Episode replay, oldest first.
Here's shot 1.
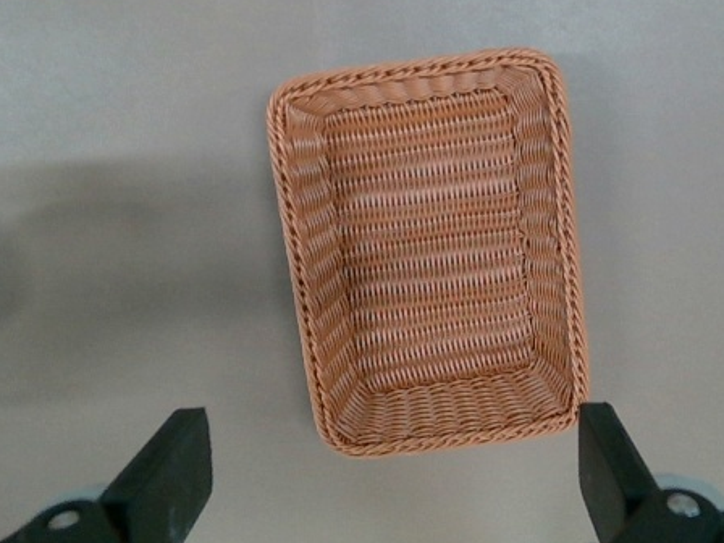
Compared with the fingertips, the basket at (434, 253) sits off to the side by one centimetre right.
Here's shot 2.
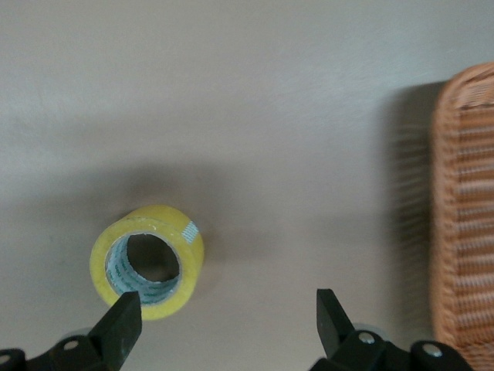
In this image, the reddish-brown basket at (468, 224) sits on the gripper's right.
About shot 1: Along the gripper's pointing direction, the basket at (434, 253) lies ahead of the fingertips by forty-two centimetres.
